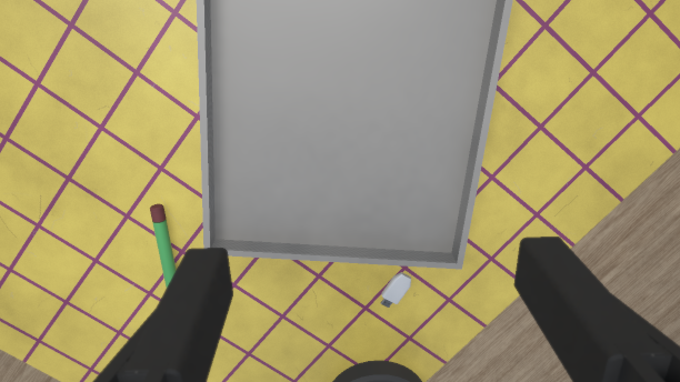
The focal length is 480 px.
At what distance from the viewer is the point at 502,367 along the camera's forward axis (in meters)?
1.319

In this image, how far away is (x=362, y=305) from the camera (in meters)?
0.390

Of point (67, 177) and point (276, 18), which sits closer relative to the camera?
point (276, 18)

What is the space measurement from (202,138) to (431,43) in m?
0.163

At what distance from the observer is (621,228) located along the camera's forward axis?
117.4 centimetres

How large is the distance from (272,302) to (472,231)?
16.8 centimetres

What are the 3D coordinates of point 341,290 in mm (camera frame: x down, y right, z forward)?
(80, 1, 385)

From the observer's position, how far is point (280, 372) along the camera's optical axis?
0.413 m

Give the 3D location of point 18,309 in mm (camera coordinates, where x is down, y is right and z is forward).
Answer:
(96, -260, 385)

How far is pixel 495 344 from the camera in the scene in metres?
1.292

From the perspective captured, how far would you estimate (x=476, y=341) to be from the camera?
1287 mm

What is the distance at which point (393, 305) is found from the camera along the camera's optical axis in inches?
15.39

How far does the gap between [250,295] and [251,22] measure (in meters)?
0.208

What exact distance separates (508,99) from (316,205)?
0.508 feet

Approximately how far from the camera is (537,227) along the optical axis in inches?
14.48

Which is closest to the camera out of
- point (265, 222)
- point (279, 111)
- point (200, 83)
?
point (200, 83)

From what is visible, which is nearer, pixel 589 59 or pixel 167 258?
pixel 589 59
